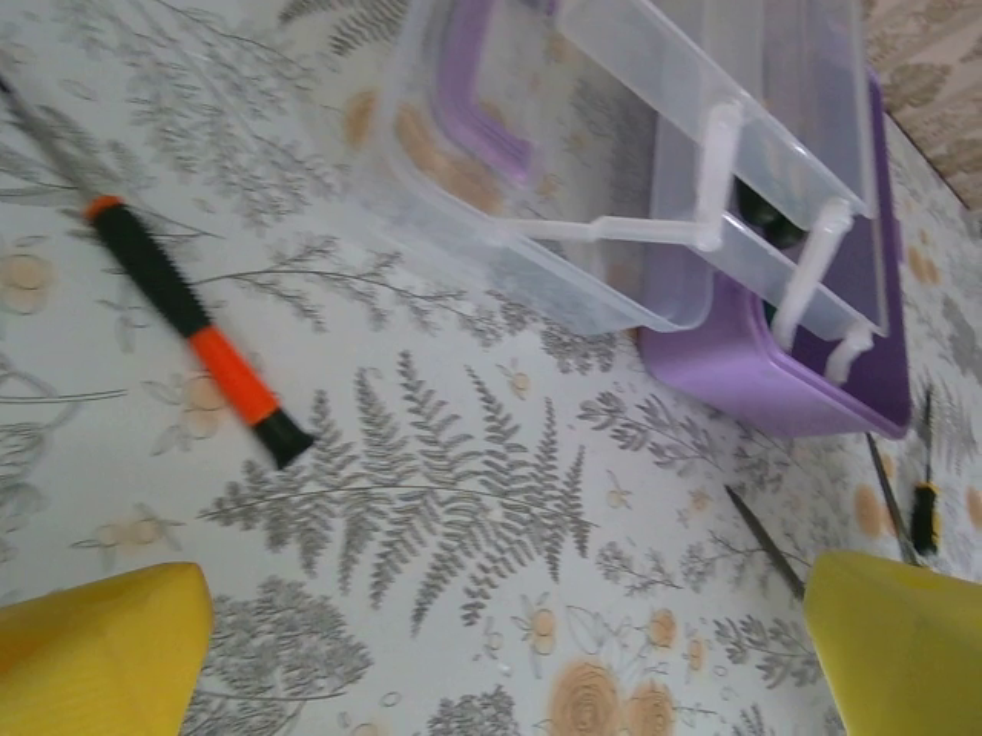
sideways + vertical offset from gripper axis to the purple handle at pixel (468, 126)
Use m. left: 0.015 m; up: 0.053 m
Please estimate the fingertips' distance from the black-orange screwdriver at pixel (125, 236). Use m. about 0.153 m
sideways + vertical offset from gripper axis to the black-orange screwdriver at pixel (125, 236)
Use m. left: 0.110 m; up: 0.031 m
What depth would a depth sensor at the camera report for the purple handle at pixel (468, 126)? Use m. about 0.264 m
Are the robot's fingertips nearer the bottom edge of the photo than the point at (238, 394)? yes
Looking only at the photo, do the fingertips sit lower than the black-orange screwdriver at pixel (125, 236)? yes
